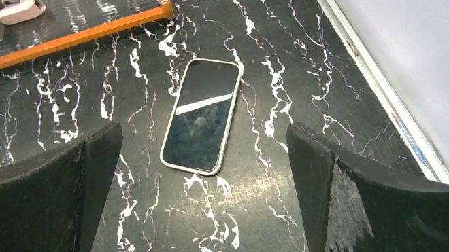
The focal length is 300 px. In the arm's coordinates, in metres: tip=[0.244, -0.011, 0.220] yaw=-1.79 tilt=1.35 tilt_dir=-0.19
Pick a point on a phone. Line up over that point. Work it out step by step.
Phone: pixel (198, 127)
Spot straight below the gripper: (236, 193)
Offset right in the image ≈ -0.044 m
Offset up in the image ≈ 0.081 m
Image right, in the arm's axes = (cos(yaw), sin(yaw)) = (cos(-1.79), sin(-1.79)) = (-0.217, -0.976)
Image up, in the arm's axes = (-sin(yaw), cos(yaw)) = (0.976, -0.217)
Move = offset right * image right + offset up * image up = -0.044 * (-0.217, -0.976) + 0.081 * (0.976, -0.217) = (0.089, 0.025) m
Goal = tip + move = (0.244, -0.011) + (0.089, 0.025) = (0.333, 0.014) m
Length of the move = sqrt(0.089^2 + 0.025^2) = 0.092 m
Lined up to begin with (within 0.02 m)? 0.092 >= 0.02, so no
